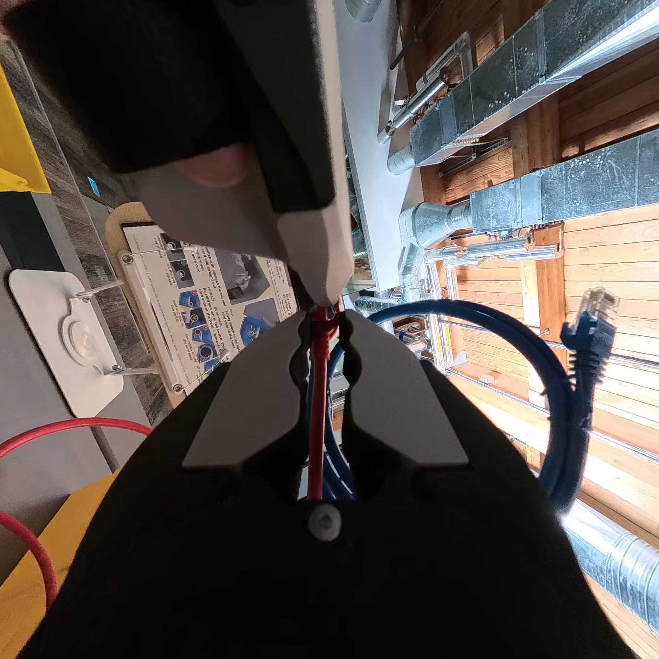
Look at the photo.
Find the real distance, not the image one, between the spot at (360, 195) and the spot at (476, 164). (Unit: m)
My estimate is 1.15 m.
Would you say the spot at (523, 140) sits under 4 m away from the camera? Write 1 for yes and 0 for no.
1
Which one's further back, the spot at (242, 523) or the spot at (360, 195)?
The spot at (360, 195), it's more distant.
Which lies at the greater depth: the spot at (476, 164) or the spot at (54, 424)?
The spot at (476, 164) is farther.
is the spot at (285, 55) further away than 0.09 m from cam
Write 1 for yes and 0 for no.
0
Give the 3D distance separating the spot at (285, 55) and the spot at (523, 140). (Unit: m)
Just about 2.73 m.
